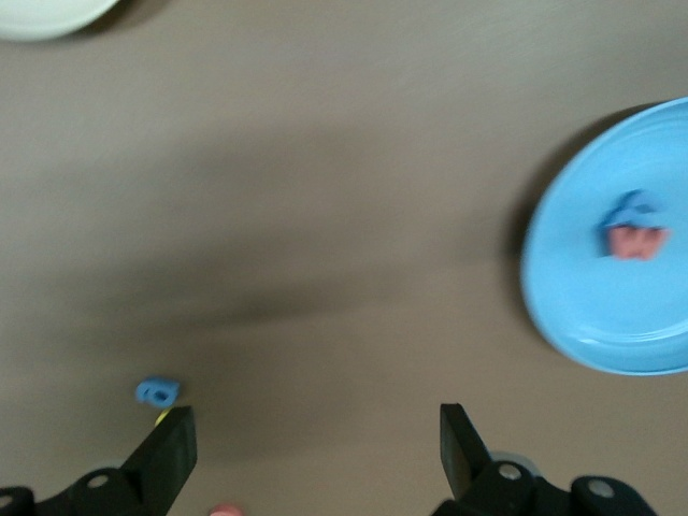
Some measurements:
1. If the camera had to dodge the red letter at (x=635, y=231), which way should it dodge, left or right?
Left.
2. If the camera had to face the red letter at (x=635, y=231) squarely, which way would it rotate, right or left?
Right.
